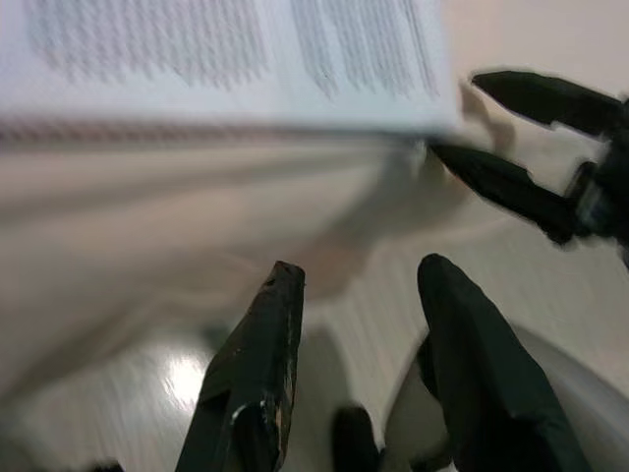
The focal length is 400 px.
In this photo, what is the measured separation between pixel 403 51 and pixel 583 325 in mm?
992

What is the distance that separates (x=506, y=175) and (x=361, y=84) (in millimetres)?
82

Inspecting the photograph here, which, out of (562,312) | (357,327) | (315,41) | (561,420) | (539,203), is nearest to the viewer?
(561,420)

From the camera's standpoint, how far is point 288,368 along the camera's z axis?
74mm

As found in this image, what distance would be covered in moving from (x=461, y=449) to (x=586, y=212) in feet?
0.499

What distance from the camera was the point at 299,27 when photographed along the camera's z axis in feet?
0.483

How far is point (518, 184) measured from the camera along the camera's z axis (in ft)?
0.606

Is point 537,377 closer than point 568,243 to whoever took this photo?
Yes

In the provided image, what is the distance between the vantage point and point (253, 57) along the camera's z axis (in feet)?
0.449

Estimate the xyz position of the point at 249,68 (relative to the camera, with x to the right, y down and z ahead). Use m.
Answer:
(-0.023, -0.057, 0.136)

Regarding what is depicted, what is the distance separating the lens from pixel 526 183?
0.603ft

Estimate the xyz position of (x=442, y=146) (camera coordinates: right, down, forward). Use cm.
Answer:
(6.2, -4.5, 20.1)

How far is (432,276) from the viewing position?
0.316 feet

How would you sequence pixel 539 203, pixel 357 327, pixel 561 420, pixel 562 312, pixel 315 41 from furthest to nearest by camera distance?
pixel 562 312
pixel 357 327
pixel 539 203
pixel 315 41
pixel 561 420

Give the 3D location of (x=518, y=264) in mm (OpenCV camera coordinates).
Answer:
(439, 60, 879)

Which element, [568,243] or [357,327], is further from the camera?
[357,327]

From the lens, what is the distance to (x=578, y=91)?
191 millimetres

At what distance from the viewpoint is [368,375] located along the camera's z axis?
654 millimetres

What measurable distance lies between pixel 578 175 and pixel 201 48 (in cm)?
17.3

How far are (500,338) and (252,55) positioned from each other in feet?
0.384

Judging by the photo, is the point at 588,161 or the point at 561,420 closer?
the point at 561,420

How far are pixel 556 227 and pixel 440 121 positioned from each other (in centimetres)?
7.4

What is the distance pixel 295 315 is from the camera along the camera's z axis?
0.282 ft
